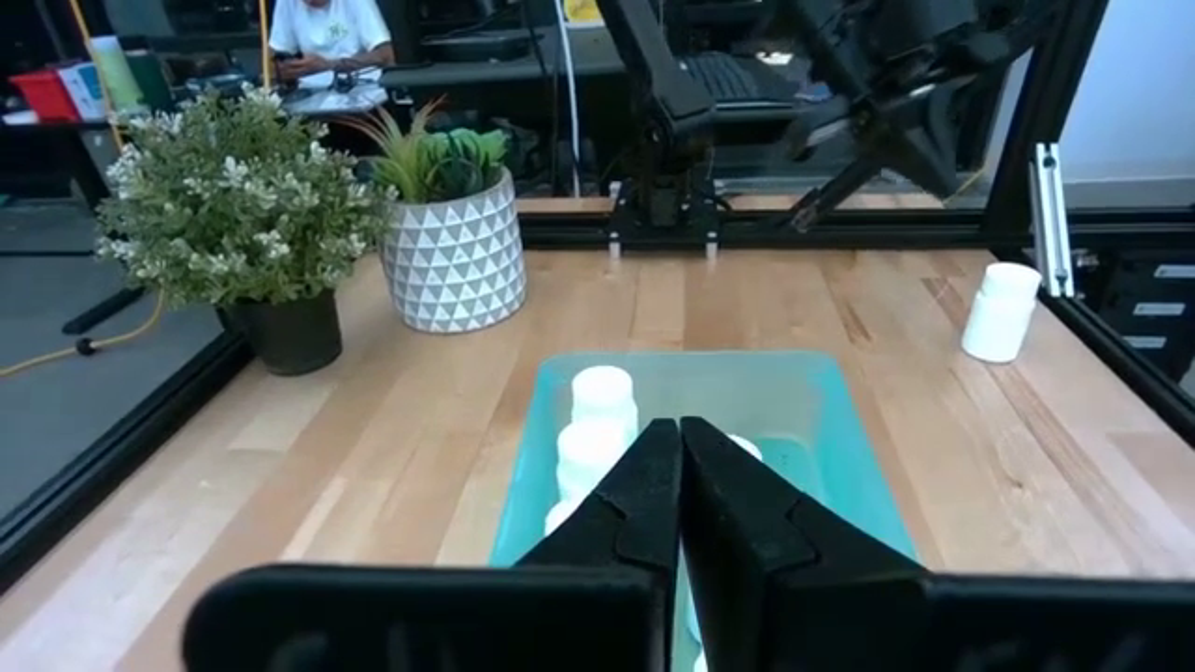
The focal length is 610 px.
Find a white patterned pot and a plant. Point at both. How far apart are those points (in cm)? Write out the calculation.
White patterned pot: at (454, 267), depth ≈ 52.7 cm
Plant: at (243, 221), depth ≈ 40.7 cm
Gap across the image ≈ 11.6 cm
Depth gap = 52.7 − 40.7 = 12.0 cm
Straight-line distance = √(gap across the image² + depth gap²) = √(11.6² + 12.0²) = 16.7 cm
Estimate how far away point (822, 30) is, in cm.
46.0
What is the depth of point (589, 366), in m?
0.389
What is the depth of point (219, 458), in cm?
43.2
